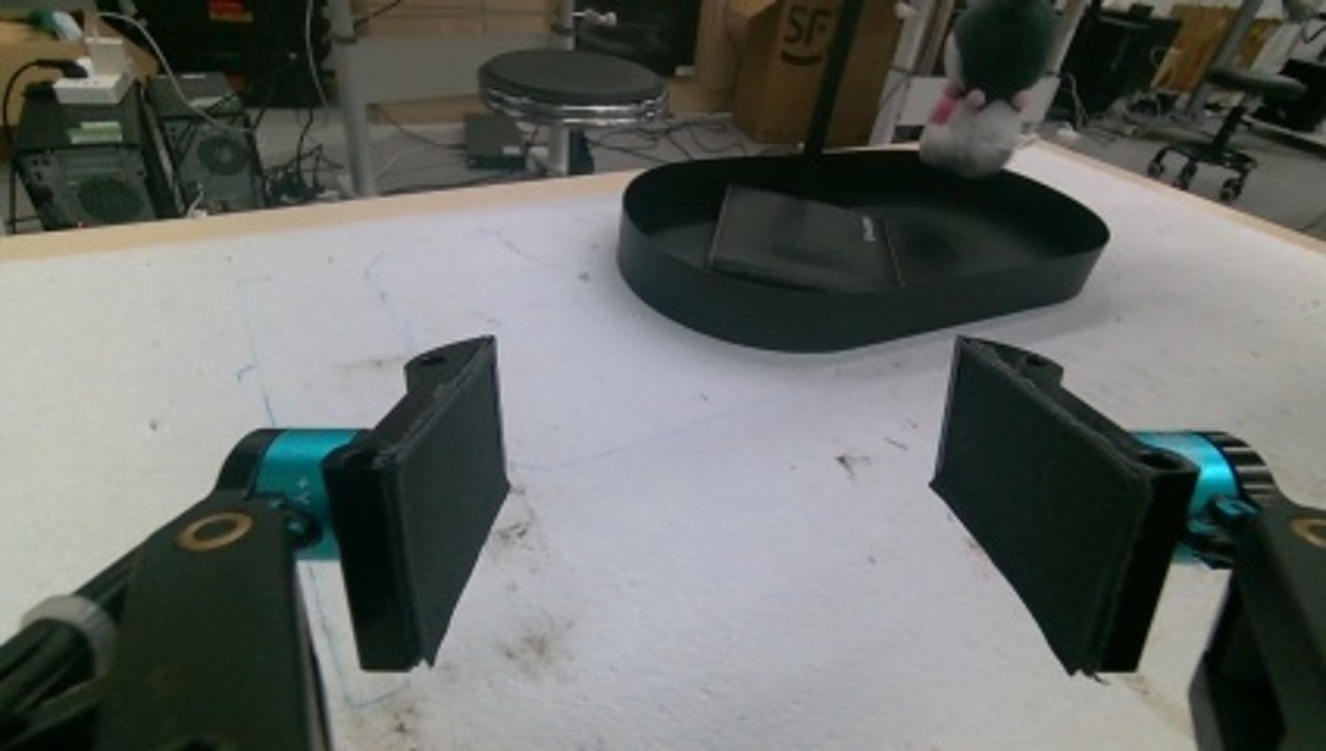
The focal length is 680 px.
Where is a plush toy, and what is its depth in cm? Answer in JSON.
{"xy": [996, 51], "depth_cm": 38.4}
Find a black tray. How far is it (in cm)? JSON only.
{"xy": [996, 242], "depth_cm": 43.2}
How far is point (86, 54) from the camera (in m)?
1.347
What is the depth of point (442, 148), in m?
2.145
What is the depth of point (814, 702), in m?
0.170
